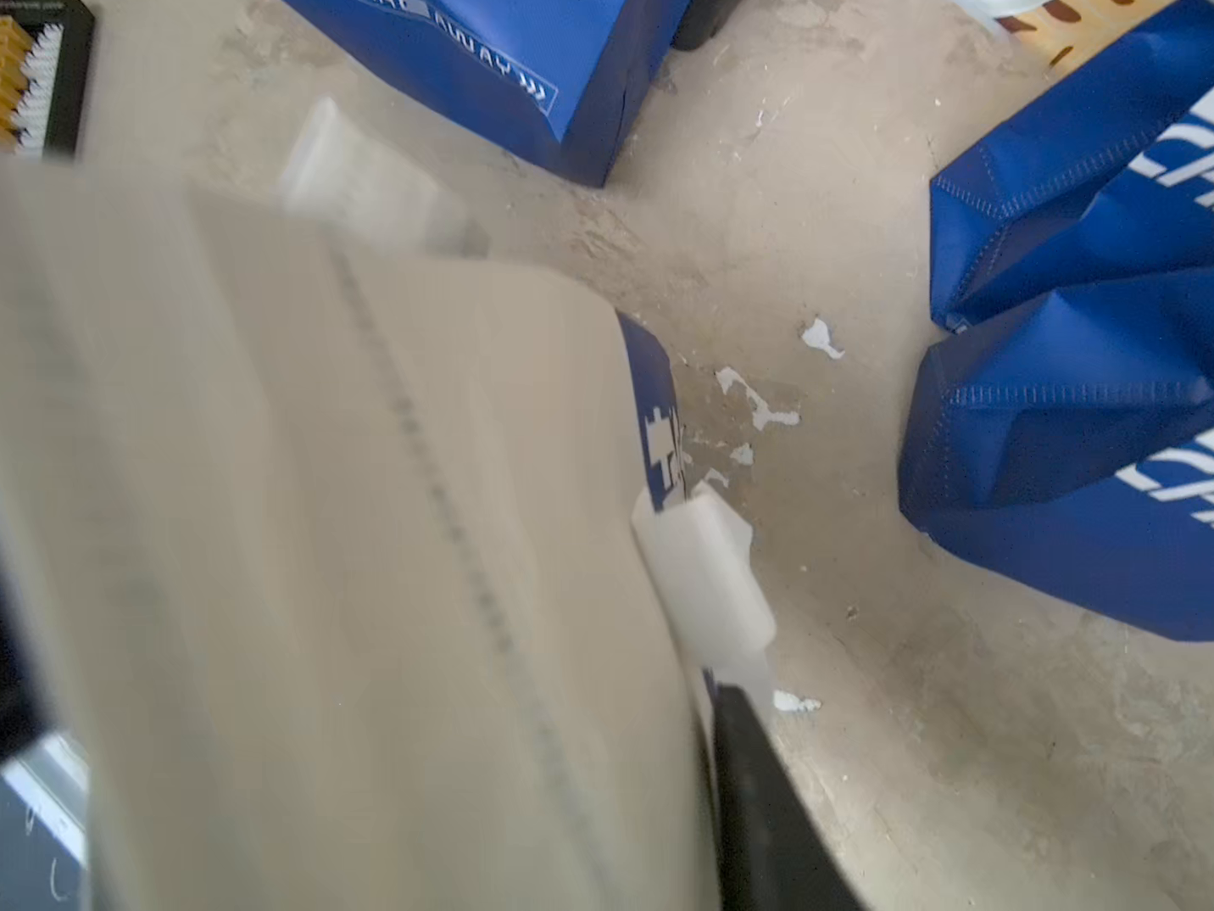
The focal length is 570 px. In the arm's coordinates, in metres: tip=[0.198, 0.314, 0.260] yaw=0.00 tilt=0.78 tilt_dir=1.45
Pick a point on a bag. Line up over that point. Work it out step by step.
Bag: pixel (509, 8)
Where the gripper would land: (589, 633)
Offset right in the picture ≈ -0.055 m
Offset up in the picture ≈ 0.277 m
Picture right, in the arm's axes = (cos(yaw), sin(yaw)) = (cos(0.00), sin(0.00)) = (1.000, 0.000)
Picture up, in the arm's axes = (-sin(yaw), cos(yaw)) = (0.000, 1.000)
Move = offset right × picture right + offset up × picture up = -0.055 × (1.000, 0.000) + 0.277 × (0.000, 1.000) = (-0.055, 0.277) m
New position = tip + move = (0.198, 0.314) + (-0.055, 0.277) = (0.143, 0.591) m
Length of the move = √((-0.055)² + 0.277²) = 0.282 m
Lined up to begin with (within 0.02 m)? 0.282 ≥ 0.02, so no
